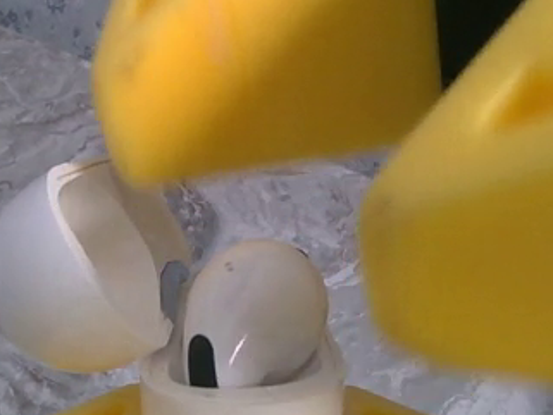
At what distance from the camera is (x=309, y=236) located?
543 millimetres

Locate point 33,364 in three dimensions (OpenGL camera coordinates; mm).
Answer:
(-132, -85, -363)

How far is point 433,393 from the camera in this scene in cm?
44.2

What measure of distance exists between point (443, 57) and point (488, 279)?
0.074 metres

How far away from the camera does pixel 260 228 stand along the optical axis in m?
0.531

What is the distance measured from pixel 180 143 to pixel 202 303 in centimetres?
2.0

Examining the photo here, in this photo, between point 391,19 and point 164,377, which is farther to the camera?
point 391,19

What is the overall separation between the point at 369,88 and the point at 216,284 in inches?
1.71

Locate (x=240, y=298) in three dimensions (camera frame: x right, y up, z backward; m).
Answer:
(-0.004, -0.009, -0.070)

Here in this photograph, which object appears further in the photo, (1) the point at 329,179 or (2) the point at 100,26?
(2) the point at 100,26

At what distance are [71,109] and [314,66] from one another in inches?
21.33

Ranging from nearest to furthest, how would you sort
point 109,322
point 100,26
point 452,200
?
point 452,200 < point 109,322 < point 100,26

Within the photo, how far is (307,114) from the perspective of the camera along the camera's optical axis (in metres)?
0.093

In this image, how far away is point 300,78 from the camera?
0.090 meters

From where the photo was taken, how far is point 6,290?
0.210ft

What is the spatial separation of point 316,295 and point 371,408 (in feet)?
0.059

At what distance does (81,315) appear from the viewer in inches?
2.43

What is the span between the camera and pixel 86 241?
2.47 inches

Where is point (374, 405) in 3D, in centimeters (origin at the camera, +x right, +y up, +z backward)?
(1.2, -2.3, -8.2)

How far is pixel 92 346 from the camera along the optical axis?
2.55 inches

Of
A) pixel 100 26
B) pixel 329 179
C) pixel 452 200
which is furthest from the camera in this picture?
pixel 100 26

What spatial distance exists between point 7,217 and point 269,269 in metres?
0.027

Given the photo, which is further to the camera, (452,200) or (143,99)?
(143,99)
